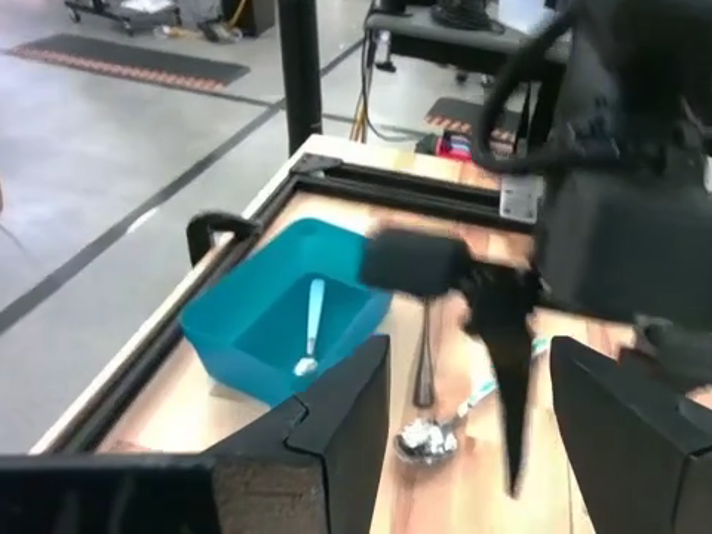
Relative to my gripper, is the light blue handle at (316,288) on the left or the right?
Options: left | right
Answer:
left
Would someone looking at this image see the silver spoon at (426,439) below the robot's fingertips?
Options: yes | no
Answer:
yes
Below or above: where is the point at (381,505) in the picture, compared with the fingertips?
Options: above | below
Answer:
below
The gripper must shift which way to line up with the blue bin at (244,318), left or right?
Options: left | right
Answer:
left
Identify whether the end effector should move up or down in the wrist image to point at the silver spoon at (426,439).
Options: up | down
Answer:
down
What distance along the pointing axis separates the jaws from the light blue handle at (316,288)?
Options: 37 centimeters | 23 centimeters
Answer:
37 centimeters
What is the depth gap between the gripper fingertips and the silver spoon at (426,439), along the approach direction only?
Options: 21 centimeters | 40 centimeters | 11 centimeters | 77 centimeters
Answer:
21 centimeters
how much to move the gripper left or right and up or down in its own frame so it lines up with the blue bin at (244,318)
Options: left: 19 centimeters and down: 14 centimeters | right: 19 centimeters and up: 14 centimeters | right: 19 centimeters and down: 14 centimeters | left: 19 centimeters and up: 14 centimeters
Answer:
left: 19 centimeters and down: 14 centimeters
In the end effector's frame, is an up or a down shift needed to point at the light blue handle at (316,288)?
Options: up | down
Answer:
down
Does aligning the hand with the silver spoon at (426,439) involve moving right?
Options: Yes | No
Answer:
No
